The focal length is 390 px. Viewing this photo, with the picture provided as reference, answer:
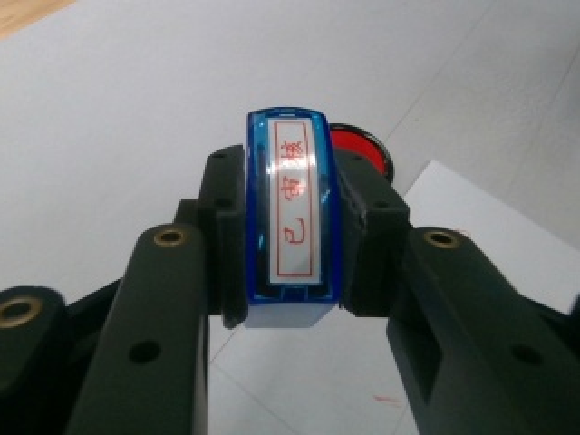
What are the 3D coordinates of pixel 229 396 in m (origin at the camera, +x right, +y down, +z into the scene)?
(-0.030, 0.088, 0.191)

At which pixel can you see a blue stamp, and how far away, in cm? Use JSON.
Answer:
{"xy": [289, 218], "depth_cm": 9.8}

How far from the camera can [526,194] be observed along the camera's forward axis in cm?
29.2

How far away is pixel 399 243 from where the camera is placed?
3.52 inches

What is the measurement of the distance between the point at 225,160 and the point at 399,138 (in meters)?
0.225

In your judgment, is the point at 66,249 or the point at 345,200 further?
the point at 66,249

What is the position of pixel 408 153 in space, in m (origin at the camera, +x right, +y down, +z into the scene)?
(0.086, -0.047, 0.297)

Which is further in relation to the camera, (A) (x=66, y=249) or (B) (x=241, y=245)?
(A) (x=66, y=249)

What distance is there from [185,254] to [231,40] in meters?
0.312

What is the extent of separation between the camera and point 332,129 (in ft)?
0.922

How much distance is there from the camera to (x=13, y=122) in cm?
25.9

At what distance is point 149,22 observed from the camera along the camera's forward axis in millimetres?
338

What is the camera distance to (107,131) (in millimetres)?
267

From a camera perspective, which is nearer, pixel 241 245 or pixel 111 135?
pixel 241 245

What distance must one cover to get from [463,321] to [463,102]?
32.0 cm

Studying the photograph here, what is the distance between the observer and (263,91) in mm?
310

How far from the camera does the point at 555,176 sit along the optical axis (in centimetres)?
30.6

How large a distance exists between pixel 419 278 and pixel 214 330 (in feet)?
0.506
